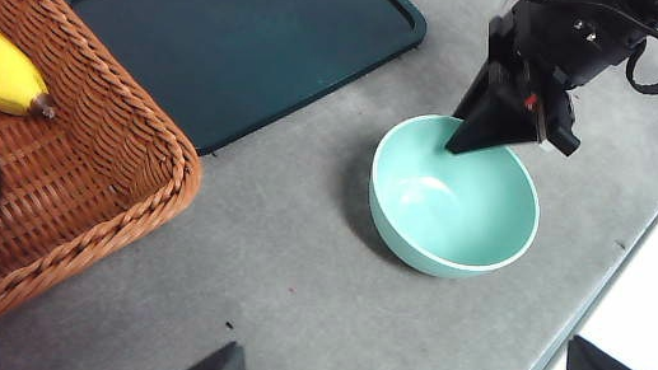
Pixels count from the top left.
If the image gets a direction arrow showing which way the gripper must move to reach the yellow banana at (21, 94), does it point right or left?

left

If this image is rotated 90 degrees counterclockwise, would the yellow banana at (21, 94) end up above or below the gripper?

below

